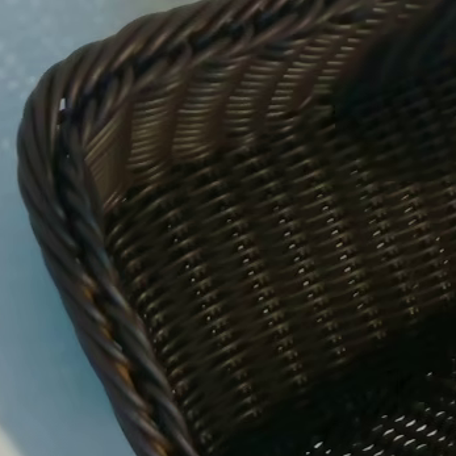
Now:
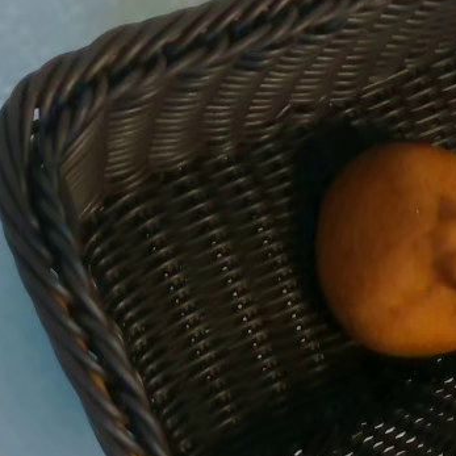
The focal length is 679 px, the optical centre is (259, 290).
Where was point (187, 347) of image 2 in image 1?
[208, 339]
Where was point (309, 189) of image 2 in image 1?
[330, 181]
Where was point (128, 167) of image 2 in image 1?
[150, 158]
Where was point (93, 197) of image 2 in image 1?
[116, 189]
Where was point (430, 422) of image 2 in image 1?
[451, 415]
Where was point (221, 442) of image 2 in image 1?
[241, 433]
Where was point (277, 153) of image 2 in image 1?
[300, 144]
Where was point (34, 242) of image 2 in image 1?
[60, 231]
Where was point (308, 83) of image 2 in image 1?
[331, 74]
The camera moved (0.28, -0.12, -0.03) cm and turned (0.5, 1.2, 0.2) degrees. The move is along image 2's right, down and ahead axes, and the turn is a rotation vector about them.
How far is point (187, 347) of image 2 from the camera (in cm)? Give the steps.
In image 1: (208, 339)
Lens distortion: small
Without the rotation = (208, 339) rotated by (-0.5, -1.2, -0.2) degrees = (194, 345)
Parallax in x = 194 − 187 = 7 px, too small to triangulate
Depth by eye ≈ 30.0 cm
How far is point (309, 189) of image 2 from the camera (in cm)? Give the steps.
In image 1: (330, 181)
Lens distortion: small
Without the rotation = (330, 181) rotated by (-0.5, -1.2, -0.2) degrees = (315, 187)
Parallax in x = 315 − 309 = 6 px, too small to triangulate
Depth by eye ≈ 32.1 cm
